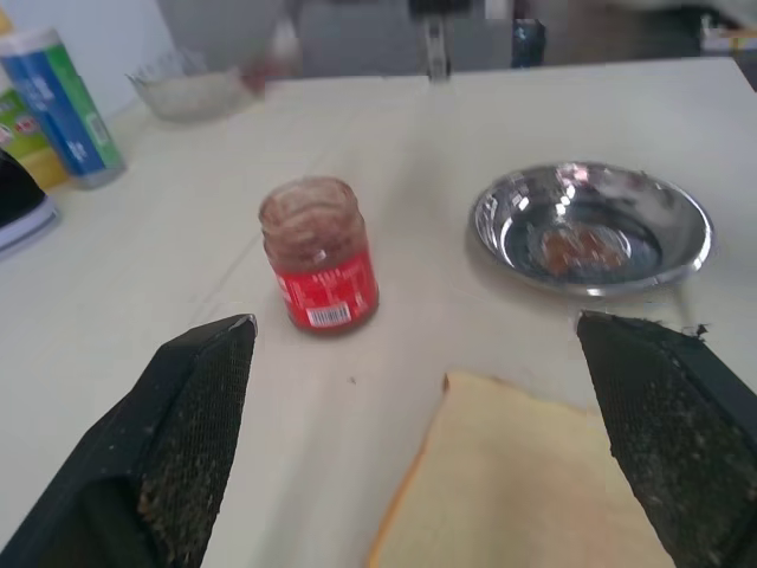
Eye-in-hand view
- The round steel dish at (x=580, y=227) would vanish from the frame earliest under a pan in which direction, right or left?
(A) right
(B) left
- B
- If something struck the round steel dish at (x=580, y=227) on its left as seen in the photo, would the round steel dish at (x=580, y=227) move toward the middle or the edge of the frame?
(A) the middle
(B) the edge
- B
